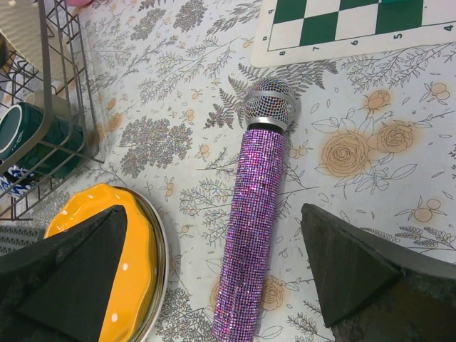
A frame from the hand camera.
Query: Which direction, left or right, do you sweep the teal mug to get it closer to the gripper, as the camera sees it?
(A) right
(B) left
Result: A
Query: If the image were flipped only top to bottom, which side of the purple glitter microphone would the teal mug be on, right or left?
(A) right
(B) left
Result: B
